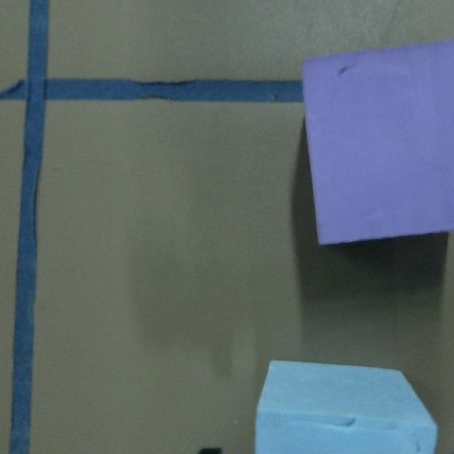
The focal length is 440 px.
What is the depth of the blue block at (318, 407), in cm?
14.4
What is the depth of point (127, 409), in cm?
19.1
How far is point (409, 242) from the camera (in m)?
0.19
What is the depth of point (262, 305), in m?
0.19
